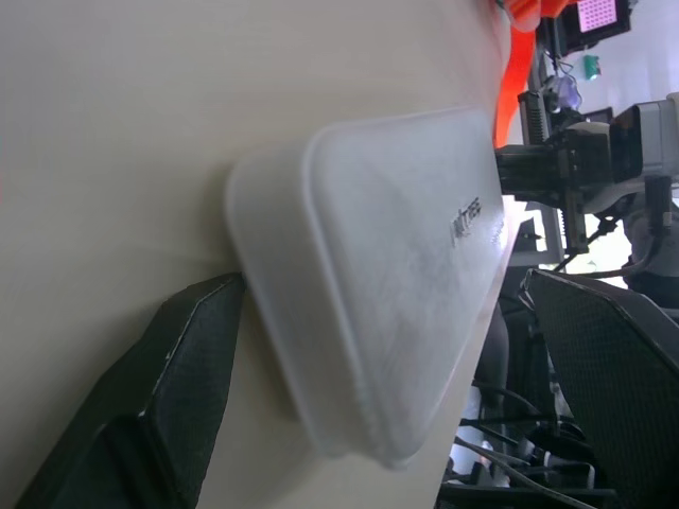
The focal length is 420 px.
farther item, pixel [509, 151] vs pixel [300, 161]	pixel [509, 151]
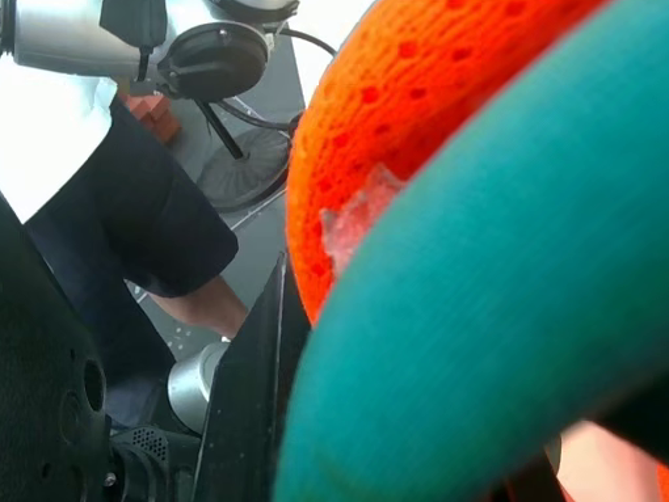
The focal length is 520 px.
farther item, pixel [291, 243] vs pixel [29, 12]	pixel [29, 12]
